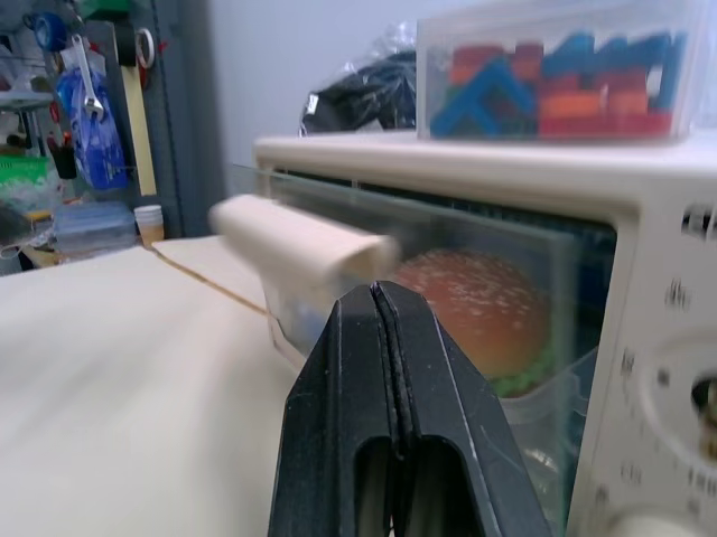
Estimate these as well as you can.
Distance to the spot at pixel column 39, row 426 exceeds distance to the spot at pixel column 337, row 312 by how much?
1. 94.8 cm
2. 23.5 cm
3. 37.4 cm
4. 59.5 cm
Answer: 2. 23.5 cm
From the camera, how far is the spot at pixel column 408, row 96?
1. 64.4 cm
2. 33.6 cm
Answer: 1. 64.4 cm
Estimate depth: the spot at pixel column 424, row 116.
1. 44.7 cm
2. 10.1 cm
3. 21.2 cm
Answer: 3. 21.2 cm
